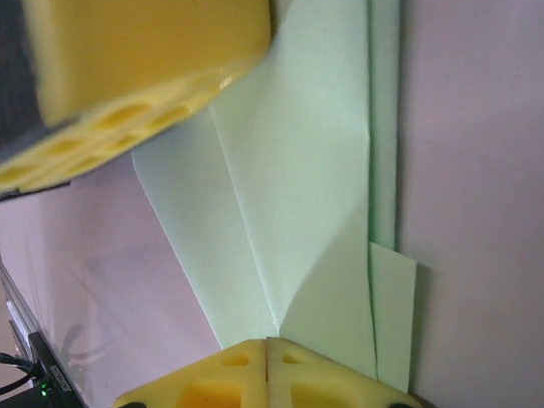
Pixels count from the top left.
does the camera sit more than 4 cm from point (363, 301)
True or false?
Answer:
True
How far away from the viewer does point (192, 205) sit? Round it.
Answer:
11 cm
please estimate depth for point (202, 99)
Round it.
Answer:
8 cm
